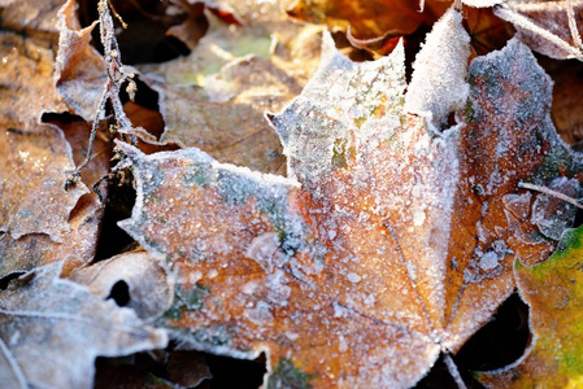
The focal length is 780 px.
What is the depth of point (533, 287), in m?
0.176
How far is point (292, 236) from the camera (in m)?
0.172
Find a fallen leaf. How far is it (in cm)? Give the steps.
Pixel: (235, 88)
Edges: (165, 141), (318, 27)
Apparent size = sqrt((318 - 165)^2 + (141 - 27)^2) = 191 px
True size: about 5.5 cm
Distance from the camera = focal length * true size / apparent size = 780 * 5.5 / 191 = 22.5 cm
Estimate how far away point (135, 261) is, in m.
0.170
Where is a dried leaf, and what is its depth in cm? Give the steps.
Pixel: (361, 223)
Edges: (162, 320), (560, 145)
Apparent size = sqrt((560 - 162)^2 + (320 - 145)^2) = 435 px
True size: about 9.6 cm
Distance from the camera = focal length * true size / apparent size = 780 * 9.6 / 435 = 17.2 cm
